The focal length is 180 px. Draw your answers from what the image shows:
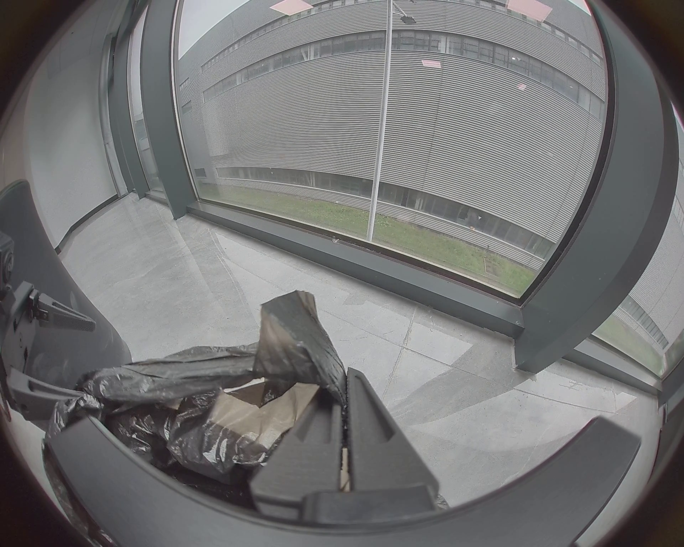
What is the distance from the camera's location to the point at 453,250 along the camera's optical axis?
0.366 metres

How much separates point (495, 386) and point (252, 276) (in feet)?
1.922

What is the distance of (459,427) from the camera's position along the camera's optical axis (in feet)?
0.695

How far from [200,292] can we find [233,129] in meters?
0.518

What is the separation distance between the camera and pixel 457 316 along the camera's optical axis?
354mm

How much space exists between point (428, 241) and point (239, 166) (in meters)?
0.640

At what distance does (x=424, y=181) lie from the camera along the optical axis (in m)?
0.321

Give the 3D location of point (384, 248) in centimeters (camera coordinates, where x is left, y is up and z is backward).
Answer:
(-10.5, 6.6, -44.0)

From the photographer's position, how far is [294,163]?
43.5 cm

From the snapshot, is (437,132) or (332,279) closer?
(437,132)

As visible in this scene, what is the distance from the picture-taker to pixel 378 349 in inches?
12.45

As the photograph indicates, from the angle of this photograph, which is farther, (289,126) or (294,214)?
(294,214)

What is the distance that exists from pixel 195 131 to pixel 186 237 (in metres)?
0.447

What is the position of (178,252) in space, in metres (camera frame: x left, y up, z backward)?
(0.578, 0.082, -0.523)

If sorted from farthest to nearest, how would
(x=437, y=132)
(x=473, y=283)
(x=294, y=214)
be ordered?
(x=294, y=214) > (x=473, y=283) > (x=437, y=132)

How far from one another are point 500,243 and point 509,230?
0.031 meters

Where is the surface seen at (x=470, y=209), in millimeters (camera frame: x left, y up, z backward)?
(-253, 128, -304)

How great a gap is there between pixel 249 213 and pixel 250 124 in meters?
0.302

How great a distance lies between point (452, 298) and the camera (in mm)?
343

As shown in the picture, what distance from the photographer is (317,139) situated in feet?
1.217

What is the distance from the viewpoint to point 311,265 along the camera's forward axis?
1.553ft

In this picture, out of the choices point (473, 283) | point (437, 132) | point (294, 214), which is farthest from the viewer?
point (294, 214)
